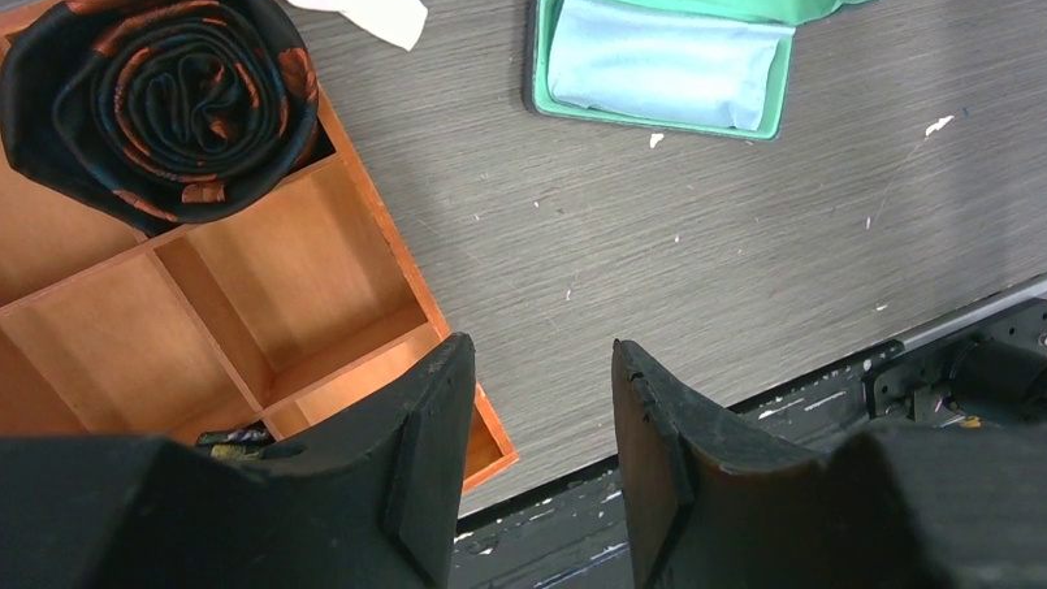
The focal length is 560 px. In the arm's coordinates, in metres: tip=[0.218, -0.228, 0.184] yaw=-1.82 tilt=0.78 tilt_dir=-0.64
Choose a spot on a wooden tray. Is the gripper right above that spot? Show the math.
Wooden tray: pixel (230, 323)
Spot straight below the gripper: (434, 266)
Error right in the picture ≈ -0.099 m
Error up in the picture ≈ -0.020 m
Picture right, in the arm's axes = (cos(yaw), sin(yaw)) = (cos(-1.82), sin(-1.82)) = (-0.247, -0.969)
Picture up, in the arm's axes = (-sin(yaw), cos(yaw)) = (0.969, -0.247)
Move = error right × picture right + error up × picture up = -0.099 × (-0.247, -0.969) + (-0.020) × (0.969, -0.247) = (0.005, 0.101) m
Target = tip + move = (0.218, -0.228) + (0.005, 0.101) = (0.223, -0.127) m
Length of the move = √(0.005² + 0.101²) = 0.101 m
Lined up (within 0.02 m)? 0.101 ≥ 0.02, so no
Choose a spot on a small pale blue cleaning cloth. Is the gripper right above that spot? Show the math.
Small pale blue cleaning cloth: pixel (658, 65)
Spot straight below the gripper: (434, 266)
Error right in the picture ≈ 0.128 m
Error up in the picture ≈ 0.111 m
Picture right, in the arm's axes = (cos(yaw), sin(yaw)) = (cos(-1.82), sin(-1.82)) = (-0.247, -0.969)
Picture up, in the arm's axes = (-sin(yaw), cos(yaw)) = (0.969, -0.247)
Move = error right × picture right + error up × picture up = 0.128 × (-0.247, -0.969) + 0.111 × (0.969, -0.247) = (0.076, -0.151) m
Target = tip + move = (0.218, -0.228) + (0.076, -0.151) = (0.294, -0.379) m
Length of the move = √(0.076² + (-0.151)²) = 0.169 m
Lined up (within 0.02 m)? 0.169 ≥ 0.02, so no
